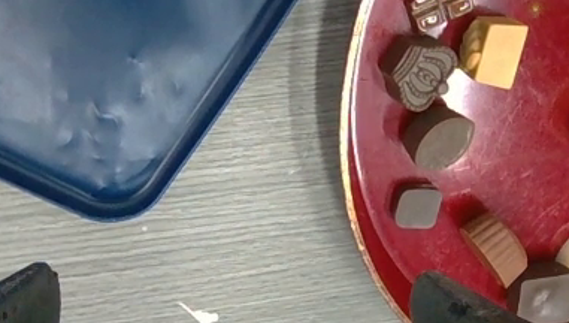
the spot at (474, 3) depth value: 24.8 centimeters
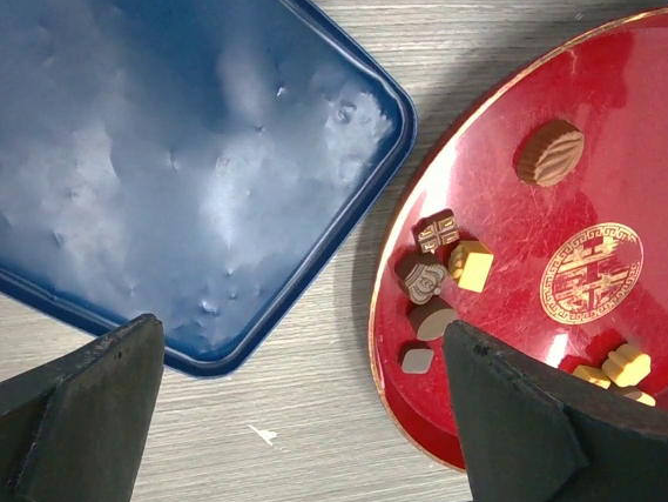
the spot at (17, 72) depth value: 20.6 centimeters
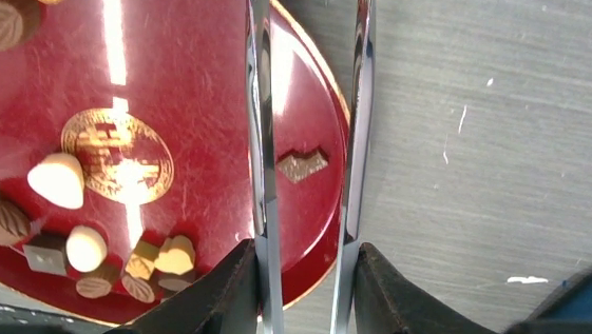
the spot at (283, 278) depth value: 33.6 centimeters
